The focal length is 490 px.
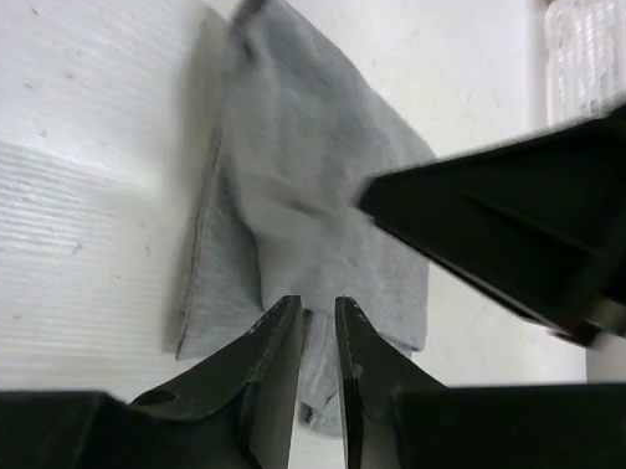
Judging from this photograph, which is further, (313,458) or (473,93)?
(473,93)

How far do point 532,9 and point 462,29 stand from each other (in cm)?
25.6

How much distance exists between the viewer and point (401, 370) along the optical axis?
0.086 metres

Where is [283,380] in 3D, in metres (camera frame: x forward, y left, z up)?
(0.105, 0.006, -0.032)

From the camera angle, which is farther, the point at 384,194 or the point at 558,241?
the point at 384,194

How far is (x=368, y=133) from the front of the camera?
0.942 feet

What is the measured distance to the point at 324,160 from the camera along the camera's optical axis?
26.7cm

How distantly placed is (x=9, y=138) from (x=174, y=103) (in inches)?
2.84

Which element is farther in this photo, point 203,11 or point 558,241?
point 203,11

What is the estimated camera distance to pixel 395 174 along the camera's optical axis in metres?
0.168

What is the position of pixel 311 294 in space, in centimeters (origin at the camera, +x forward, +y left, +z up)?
(25.2, 0.1, -3.2)

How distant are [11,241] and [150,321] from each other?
0.061 m

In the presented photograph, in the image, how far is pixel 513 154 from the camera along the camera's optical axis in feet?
0.515

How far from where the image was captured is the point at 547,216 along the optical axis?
15.2 centimetres

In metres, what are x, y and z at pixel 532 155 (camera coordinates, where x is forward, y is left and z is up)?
(0.156, -0.072, 0.026)

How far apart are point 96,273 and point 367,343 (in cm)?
13.3

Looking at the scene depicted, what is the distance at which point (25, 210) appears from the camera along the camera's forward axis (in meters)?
0.176

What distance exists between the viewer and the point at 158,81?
221 millimetres

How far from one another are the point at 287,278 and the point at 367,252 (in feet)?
0.207

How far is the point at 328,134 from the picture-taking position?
10.58 inches

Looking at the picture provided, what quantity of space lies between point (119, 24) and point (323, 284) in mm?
153

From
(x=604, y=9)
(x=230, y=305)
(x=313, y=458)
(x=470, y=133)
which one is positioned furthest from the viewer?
(x=604, y=9)

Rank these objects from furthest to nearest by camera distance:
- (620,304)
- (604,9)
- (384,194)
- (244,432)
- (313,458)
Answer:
(604,9)
(313,458)
(384,194)
(620,304)
(244,432)
